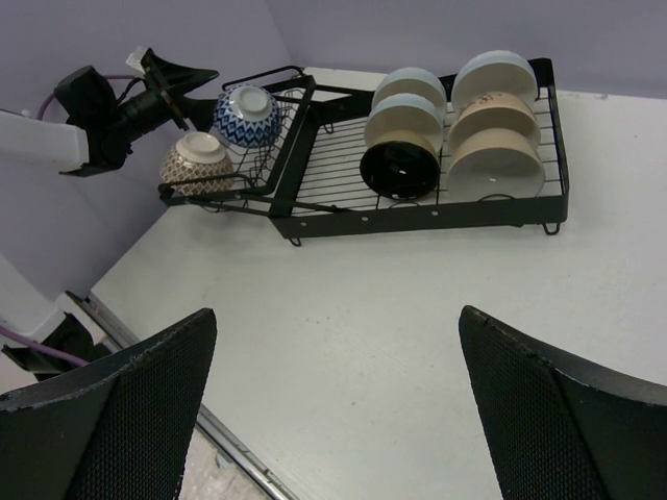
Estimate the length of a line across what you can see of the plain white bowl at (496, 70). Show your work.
Actual size ≈ 10.9 cm
Edge pixels: (453, 84), (535, 77)
Apparent size = sqrt((535 - 453)^2 + (84 - 77)^2) = 82 px
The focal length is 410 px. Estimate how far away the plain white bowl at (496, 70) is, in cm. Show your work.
Depth = focal length * actual size / apparent size = 410 * 10.9 / 82 = 54.5 cm
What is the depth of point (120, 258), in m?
0.849
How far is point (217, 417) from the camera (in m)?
0.527
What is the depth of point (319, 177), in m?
0.720
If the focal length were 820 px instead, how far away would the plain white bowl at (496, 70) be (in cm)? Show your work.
Depth = focal length * actual size / apparent size = 820 * 10.9 / 82 = 109.0 cm
